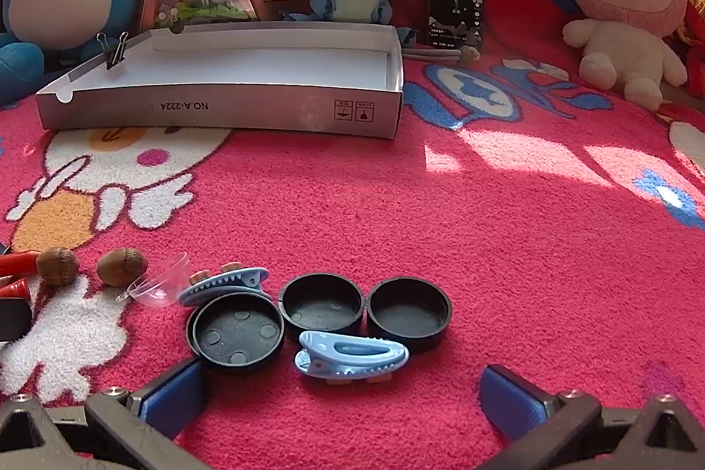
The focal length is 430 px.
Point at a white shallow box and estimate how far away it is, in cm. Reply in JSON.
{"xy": [214, 106], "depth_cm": 27.7}
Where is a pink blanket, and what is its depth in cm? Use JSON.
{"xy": [525, 272], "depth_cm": 19.5}
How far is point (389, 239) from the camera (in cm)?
21.2
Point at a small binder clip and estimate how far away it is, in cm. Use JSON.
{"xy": [115, 51], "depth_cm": 37.1}
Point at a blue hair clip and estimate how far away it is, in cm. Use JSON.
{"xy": [350, 356], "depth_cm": 14.6}
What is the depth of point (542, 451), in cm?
6.6
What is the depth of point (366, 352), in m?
0.152
